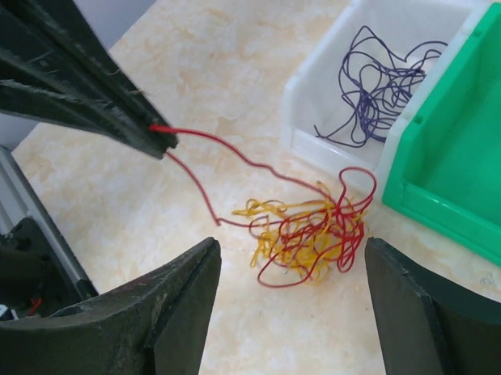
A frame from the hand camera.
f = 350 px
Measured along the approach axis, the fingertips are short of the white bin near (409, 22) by 26 centimeters.
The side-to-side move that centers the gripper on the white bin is 11 centimeters right.
